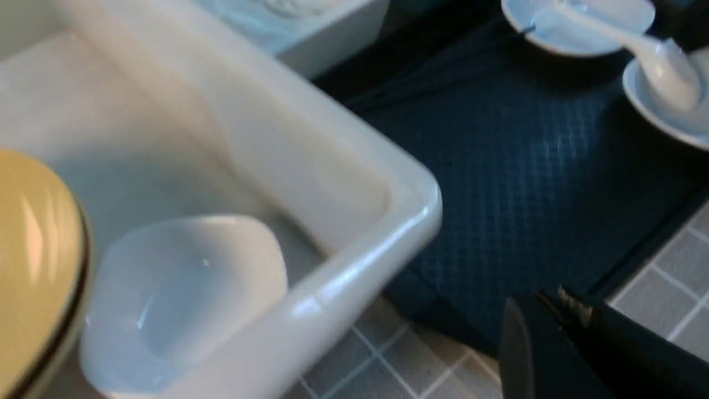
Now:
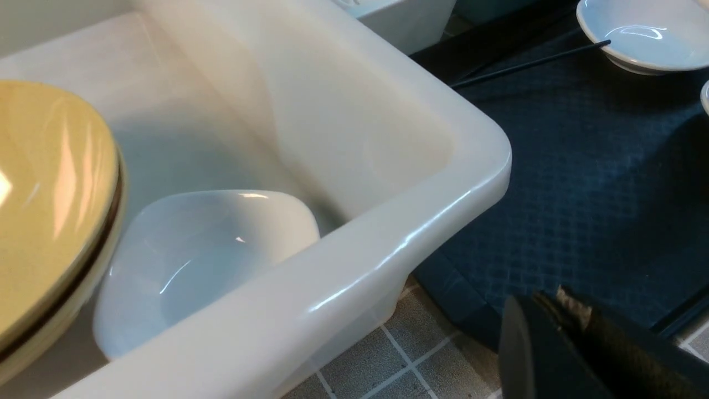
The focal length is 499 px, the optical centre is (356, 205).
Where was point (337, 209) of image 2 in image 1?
[297, 223]
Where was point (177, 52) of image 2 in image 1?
[120, 72]
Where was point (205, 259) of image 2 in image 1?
[177, 286]
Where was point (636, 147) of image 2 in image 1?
[564, 127]
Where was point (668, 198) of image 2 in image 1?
[594, 174]
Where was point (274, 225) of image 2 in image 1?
[238, 246]
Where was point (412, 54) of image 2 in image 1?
[352, 53]
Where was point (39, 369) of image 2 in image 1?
out of view
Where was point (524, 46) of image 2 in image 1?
[458, 33]
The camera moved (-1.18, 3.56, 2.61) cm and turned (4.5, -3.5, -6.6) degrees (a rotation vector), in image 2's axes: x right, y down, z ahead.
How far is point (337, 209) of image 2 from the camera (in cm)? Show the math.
Match in image 1: (297, 223)
Lens distortion: small
Without the rotation = (297, 223) rotated by (-4.5, 3.5, 6.6) degrees = (324, 257)
Parallax in y = 257 - 209 = 48 px
Pixels from centre = 257 - 205 = 52 px
Depth = (focal length × move down - pixels from centre × move ahead) / parallax = (499 × 3.56 - 52 × 2.61) / 48 = (1776.44 - 135.72) / 48 = 1640.72 / 48 = 34.2 cm
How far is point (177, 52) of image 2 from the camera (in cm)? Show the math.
Match in image 1: (120, 72)
Lens distortion: small
Without the rotation = (120, 72) rotated by (-4.5, 3.5, 6.6) degrees = (174, 93)
Parallax in y = 93 - 52 = 41 px
Pixels from centre = 93 - 205 = -112 px
Depth = (focal length × move down - pixels from centre × move ahead) / parallax = (499 × 3.56 - (-112) × 2.61) / 41 = (1776.44 - (-292.32)) / 41 = 2068.76 / 41 = 50.5 cm
